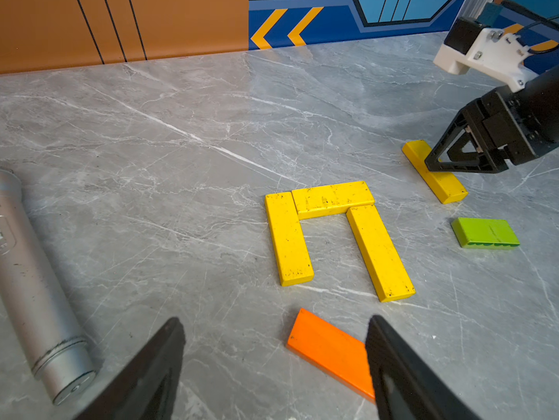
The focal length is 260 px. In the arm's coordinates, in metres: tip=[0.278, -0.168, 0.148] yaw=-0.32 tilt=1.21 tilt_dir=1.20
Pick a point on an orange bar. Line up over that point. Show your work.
Orange bar: pixel (324, 349)
Where the gripper would land: (257, 383)
Gap right in the picture ≈ 0.050 m
Gap up in the picture ≈ 0.019 m
Picture right, in the arm's axes = (cos(yaw), sin(yaw)) = (cos(-0.32), sin(-0.32)) = (0.949, -0.315)
Picture up, in the arm's axes = (-sin(yaw), cos(yaw)) = (0.315, 0.949)
Move = gap right · picture right + gap up · picture up = 0.050 · (0.949, -0.315) + 0.019 · (0.315, 0.949) = (0.053, 0.002) m
New position = tip + move = (0.278, -0.168) + (0.053, 0.002) = (0.331, -0.166) m
Distance to move = √(0.053² + 0.002²) = 0.053 m
Lined up to begin with (within 0.02 m)? 0.053 ≥ 0.02, so no
